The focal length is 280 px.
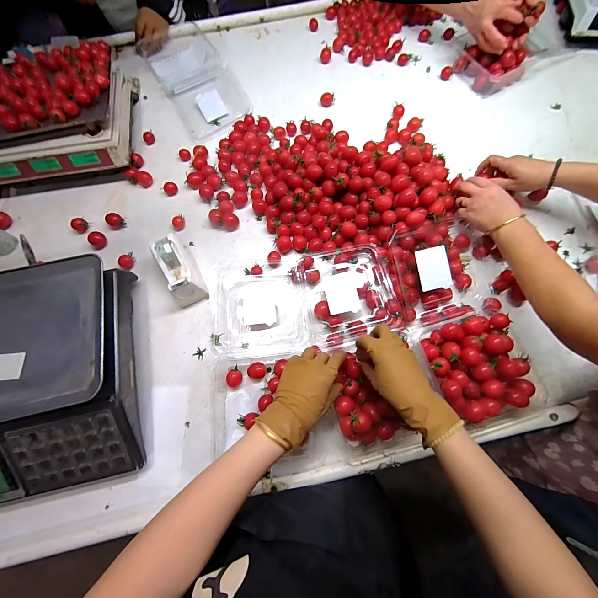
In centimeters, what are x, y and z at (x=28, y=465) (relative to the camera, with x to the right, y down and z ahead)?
(-41.4, 25.5, 42.6)

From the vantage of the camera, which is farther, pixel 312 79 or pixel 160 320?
pixel 312 79

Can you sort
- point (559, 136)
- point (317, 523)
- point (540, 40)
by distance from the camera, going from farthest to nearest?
point (540, 40) > point (559, 136) > point (317, 523)

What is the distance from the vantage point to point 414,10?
0.764 meters

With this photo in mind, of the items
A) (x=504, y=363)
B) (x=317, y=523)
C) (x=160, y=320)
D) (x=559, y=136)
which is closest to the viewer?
(x=317, y=523)

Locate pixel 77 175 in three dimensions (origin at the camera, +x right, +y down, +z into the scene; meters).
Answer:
(-0.487, -0.272, 0.613)

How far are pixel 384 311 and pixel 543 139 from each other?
61.1 cm

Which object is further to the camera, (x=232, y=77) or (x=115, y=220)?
(x=232, y=77)

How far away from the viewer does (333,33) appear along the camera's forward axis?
77.3cm

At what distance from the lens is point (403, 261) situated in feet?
1.820

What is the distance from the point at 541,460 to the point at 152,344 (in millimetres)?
753

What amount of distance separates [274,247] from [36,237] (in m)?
0.519

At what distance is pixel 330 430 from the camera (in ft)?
1.584

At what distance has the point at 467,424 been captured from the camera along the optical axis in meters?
0.441

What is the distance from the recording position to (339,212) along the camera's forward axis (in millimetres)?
593

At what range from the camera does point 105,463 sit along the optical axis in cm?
43.7

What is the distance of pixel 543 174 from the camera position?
529 mm

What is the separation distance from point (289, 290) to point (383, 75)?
653 millimetres

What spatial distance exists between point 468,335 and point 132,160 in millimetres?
789

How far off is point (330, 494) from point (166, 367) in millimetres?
353

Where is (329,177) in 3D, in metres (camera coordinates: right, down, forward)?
(0.064, -0.250, 0.573)

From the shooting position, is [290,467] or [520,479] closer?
[290,467]

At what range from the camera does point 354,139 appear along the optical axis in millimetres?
662
